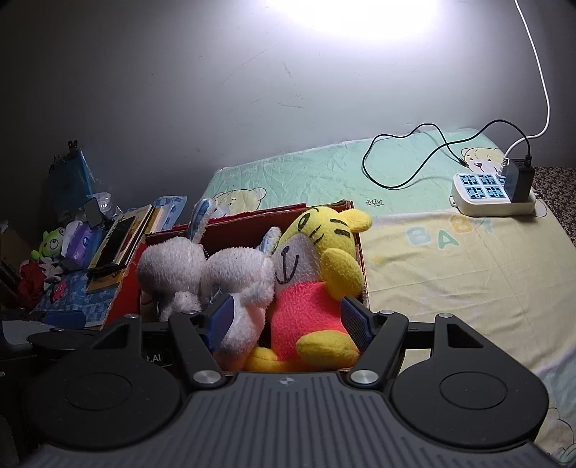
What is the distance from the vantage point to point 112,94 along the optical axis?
0.557 m

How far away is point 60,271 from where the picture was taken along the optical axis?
61.2 cm

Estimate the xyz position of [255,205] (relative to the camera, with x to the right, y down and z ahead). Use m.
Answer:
(-0.067, -0.058, 0.556)

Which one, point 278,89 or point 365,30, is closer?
point 365,30

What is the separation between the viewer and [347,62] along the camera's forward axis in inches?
20.31

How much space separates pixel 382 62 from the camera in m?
0.506

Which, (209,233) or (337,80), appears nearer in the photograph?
(209,233)

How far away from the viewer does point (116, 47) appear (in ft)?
1.522

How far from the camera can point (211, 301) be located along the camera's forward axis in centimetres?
23.6

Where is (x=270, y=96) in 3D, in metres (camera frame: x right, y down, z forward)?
(-0.042, -0.329, 0.585)

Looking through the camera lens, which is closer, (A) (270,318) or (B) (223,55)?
(A) (270,318)

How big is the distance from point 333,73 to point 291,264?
19.93 inches

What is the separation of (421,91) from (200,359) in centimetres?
70.9

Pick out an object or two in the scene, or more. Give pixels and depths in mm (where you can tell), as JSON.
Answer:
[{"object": "tiger", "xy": [306, 310], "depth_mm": 216}, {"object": "black cable", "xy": [388, 187]}, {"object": "white power strip", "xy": [490, 198], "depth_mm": 356}, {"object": "box", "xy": [252, 220], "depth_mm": 317}]

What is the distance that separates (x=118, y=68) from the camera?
50.7 centimetres

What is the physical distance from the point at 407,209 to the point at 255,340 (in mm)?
357

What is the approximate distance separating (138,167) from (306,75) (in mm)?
563

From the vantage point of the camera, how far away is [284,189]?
0.574 metres
